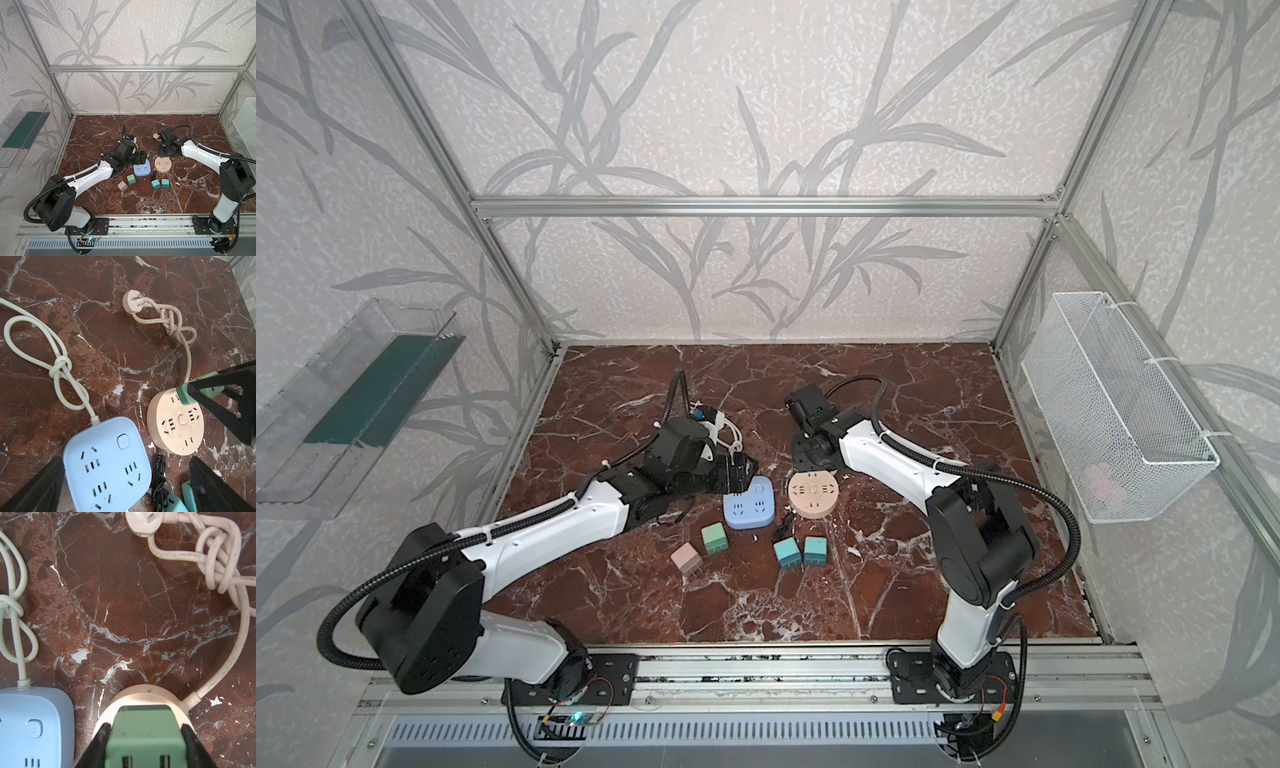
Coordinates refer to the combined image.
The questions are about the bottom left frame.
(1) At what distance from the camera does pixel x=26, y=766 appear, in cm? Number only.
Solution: 16.2
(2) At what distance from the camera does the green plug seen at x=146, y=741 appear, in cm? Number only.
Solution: 7.5
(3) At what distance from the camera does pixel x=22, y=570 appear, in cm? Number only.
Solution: 19.1
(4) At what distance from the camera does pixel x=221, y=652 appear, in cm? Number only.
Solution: 15.8
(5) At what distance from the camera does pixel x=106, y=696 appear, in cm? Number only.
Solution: 18.0
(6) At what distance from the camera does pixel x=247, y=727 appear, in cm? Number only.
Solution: 15.3
